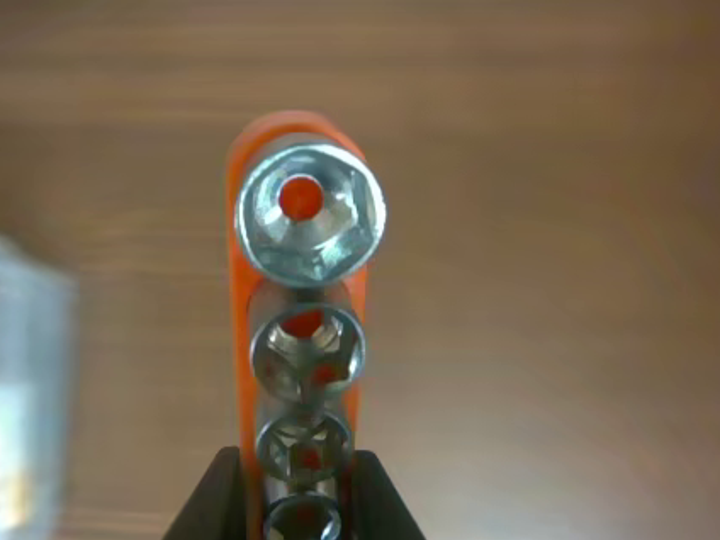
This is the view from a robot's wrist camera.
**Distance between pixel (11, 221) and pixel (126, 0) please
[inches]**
6.3

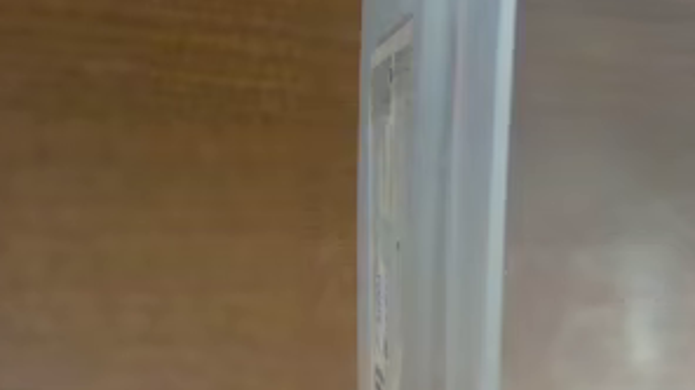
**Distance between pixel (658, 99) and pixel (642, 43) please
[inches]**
0.8

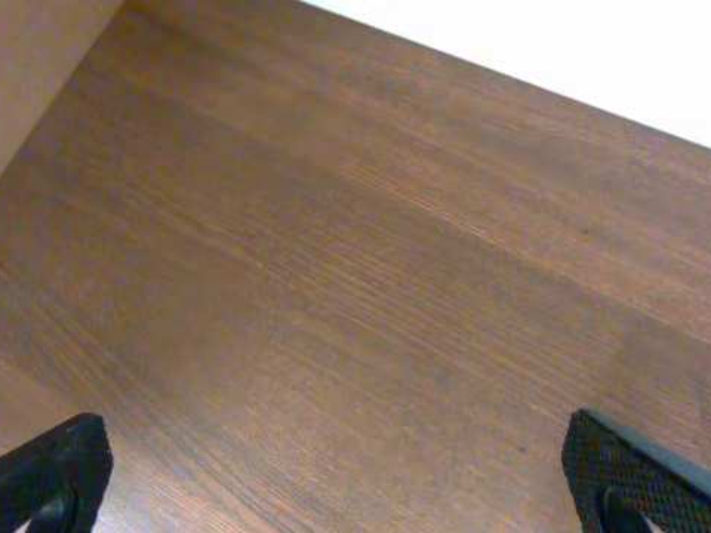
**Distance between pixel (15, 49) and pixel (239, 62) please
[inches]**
7.7

